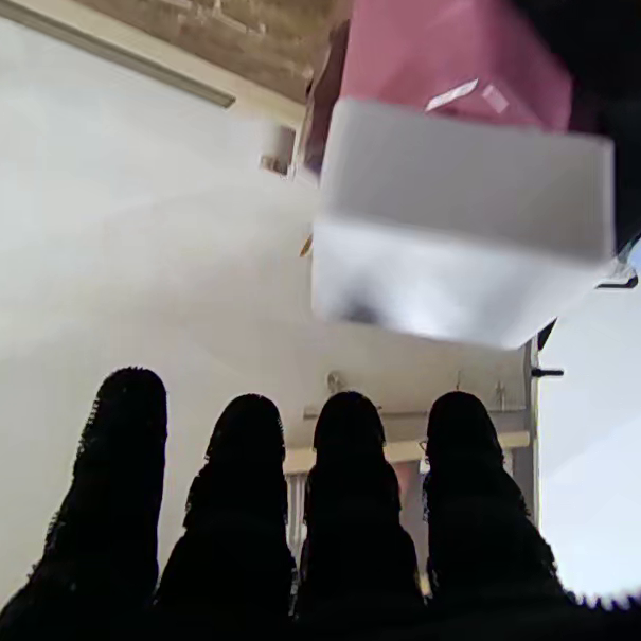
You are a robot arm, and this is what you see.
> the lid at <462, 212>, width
5.5 cm
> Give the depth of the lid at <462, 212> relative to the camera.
10.7 cm
